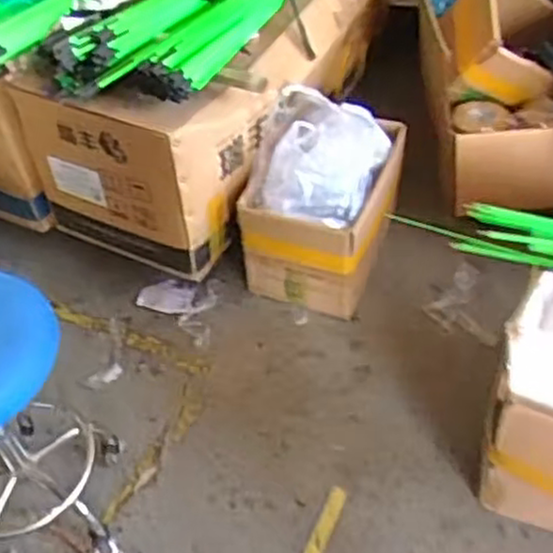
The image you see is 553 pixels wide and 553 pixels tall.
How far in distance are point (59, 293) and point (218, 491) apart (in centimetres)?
69.3

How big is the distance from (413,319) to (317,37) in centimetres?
74.7

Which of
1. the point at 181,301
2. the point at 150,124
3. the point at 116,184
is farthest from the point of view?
the point at 181,301

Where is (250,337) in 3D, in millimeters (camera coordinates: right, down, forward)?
(-59, 139, 1692)

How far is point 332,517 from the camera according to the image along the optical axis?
1404 mm

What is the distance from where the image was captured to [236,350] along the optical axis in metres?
1.679

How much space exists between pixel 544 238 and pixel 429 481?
0.518 metres

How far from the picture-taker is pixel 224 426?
1552 mm

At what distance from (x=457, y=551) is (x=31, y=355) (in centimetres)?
82.1

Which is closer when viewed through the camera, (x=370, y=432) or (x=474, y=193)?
(x=370, y=432)

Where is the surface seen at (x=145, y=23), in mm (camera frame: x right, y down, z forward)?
(-277, -533, 1552)

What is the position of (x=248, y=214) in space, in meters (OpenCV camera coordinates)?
(-0.060, -0.133, 1.597)

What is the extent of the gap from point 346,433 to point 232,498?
267 millimetres

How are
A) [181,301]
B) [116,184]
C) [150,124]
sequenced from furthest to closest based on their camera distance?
[181,301]
[116,184]
[150,124]

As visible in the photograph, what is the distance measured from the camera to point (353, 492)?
143.1cm

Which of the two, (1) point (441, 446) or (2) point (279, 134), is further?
(2) point (279, 134)

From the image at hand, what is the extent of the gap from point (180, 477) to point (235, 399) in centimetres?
20.6

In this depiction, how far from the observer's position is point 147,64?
145.7 cm

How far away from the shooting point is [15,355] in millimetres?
1144

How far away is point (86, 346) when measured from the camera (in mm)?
1697

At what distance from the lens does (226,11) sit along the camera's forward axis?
1.656 m

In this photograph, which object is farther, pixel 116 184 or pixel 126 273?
pixel 126 273

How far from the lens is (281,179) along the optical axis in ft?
5.413
